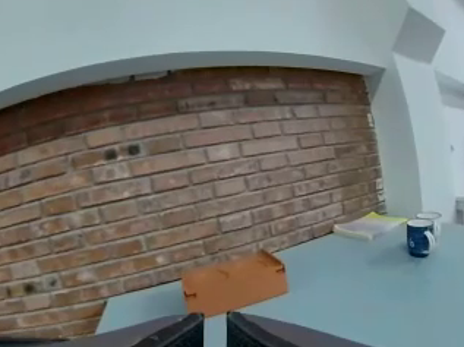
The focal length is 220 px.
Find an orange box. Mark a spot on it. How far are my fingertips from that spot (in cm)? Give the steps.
Where the fingertips would meet: pixel (192, 310), depth: about 10.7 cm
Orange box: pixel (230, 286), depth: about 47.3 cm
Forward = object depth - fingertip depth = 47.3 - 10.7 = 36.6 cm
Right of the fingertips: about 6.1 cm
Down from the fingertips: about 12.5 cm
Straight-line distance = sqrt(forward^2 + right^2 + down^2) = sqrt(36.6^2 + 6.1^2 + 12.5^2) = 39.2 cm
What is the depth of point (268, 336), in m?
0.079
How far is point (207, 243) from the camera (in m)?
0.722
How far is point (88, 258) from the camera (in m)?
0.639
